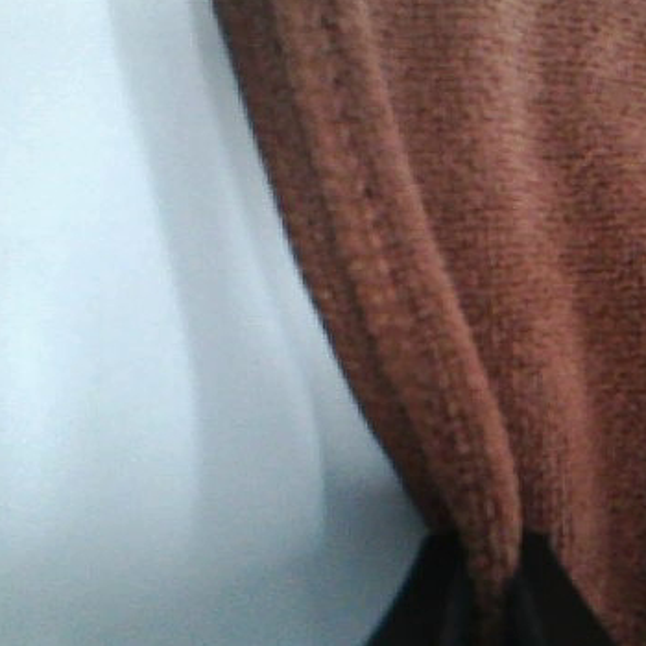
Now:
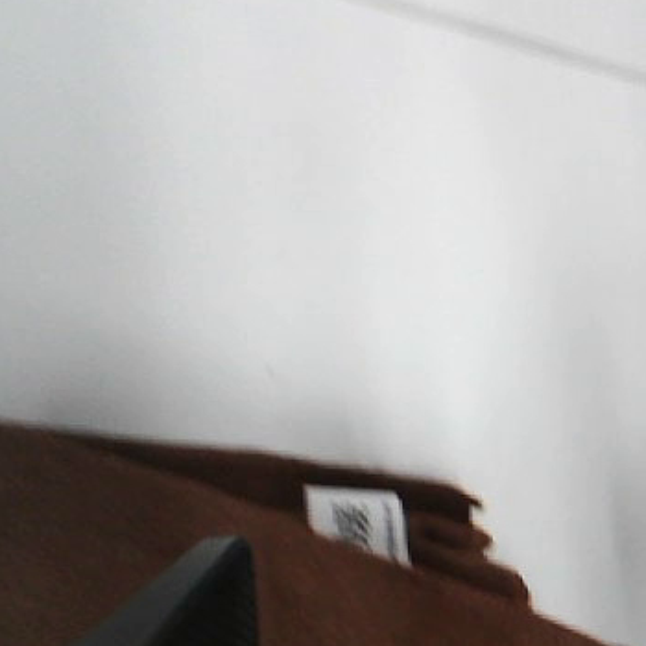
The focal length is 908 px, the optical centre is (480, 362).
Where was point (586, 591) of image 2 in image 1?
out of view
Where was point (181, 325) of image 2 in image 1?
out of view
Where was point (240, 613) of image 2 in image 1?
on the gripper
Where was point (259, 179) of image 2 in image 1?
out of view
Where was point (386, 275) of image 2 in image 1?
out of view
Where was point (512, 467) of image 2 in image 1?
out of view
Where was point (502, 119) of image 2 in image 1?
out of view
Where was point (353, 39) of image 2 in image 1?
out of view
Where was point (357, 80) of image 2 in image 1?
out of view
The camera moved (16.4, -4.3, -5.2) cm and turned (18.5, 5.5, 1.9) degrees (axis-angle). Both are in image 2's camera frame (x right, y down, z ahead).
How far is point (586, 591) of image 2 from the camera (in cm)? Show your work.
In image 1: out of view, so can't triangulate
Depth ≈ 31.8 cm
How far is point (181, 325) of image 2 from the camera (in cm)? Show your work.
In image 1: out of view, so can't triangulate
Depth ≈ 25.4 cm
